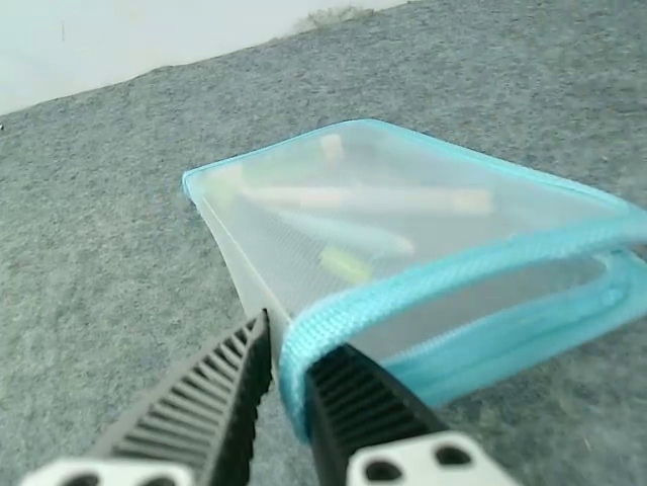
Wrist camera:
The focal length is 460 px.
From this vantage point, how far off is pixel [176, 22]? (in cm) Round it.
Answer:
approx. 40 cm
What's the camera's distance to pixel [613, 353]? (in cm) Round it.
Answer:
approx. 18 cm
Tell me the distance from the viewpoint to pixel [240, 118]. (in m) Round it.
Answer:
approx. 0.35 m
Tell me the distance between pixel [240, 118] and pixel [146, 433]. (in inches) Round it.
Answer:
approx. 12 in
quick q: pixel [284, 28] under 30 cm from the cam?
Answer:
nope
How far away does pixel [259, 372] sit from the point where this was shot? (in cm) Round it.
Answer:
approx. 11 cm
